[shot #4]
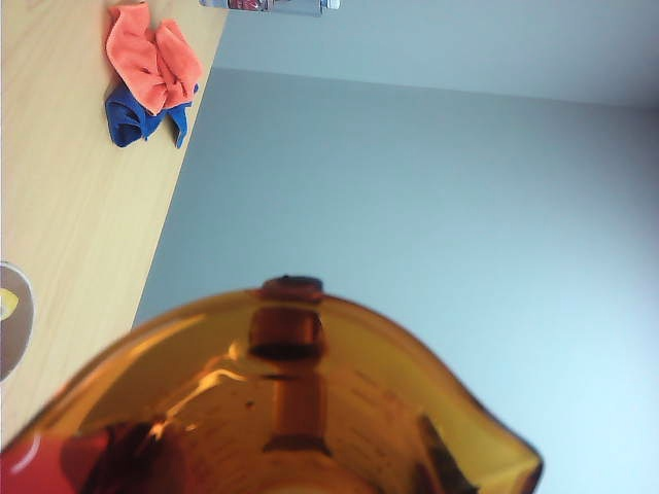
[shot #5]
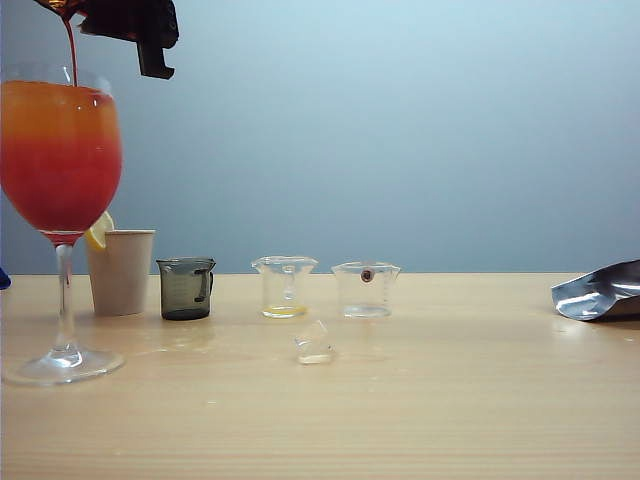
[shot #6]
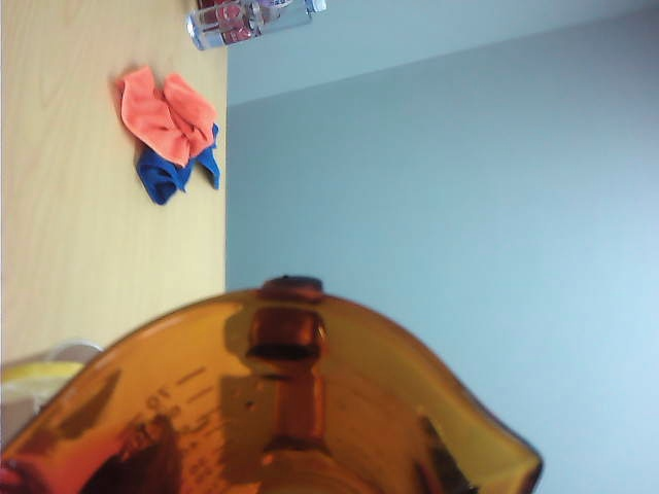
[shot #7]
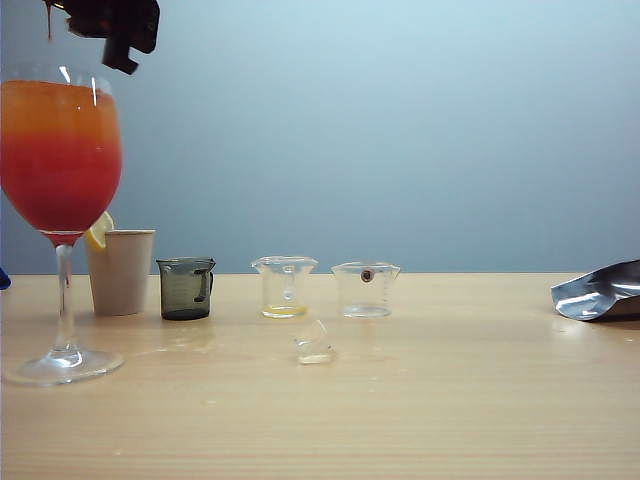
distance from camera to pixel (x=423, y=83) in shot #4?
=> 7.7 ft
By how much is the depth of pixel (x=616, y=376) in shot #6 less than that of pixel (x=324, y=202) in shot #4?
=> 1.8 ft
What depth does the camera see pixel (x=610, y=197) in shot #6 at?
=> 5.9 ft
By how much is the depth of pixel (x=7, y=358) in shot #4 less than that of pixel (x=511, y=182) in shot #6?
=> 5.4 ft
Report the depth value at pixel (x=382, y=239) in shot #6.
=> 6.5 ft
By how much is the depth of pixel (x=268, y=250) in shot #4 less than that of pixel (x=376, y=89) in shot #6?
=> 1.2 ft
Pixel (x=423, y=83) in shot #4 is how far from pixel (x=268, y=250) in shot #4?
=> 3.8 ft
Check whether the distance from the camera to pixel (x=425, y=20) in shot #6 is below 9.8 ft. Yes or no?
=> yes
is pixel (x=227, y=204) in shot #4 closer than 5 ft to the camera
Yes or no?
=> no
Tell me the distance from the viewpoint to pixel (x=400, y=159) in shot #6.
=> 7.0 ft
